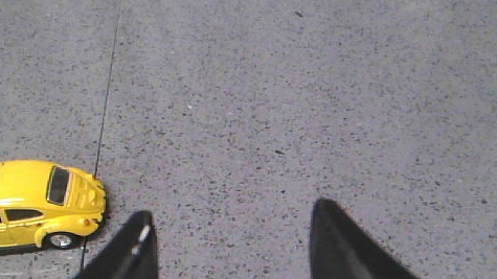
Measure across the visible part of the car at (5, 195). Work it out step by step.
Real size ≈ 4.8 cm
Edge pixels: (2, 162), (11, 247)
Size in pixels = sqrt((11 - 2)^2 + (247 - 162)^2) = 85 px
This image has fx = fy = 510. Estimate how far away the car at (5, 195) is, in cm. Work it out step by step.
Depth = focal length * real size / size in pixels = 510 * 4.8 / 85 = 28.8 cm
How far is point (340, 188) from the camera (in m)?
0.322
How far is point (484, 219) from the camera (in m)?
0.299
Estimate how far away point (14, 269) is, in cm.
29.3
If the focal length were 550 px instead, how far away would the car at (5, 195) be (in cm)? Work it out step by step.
Depth = focal length * real size / size in pixels = 550 * 4.8 / 85 = 31.1 cm
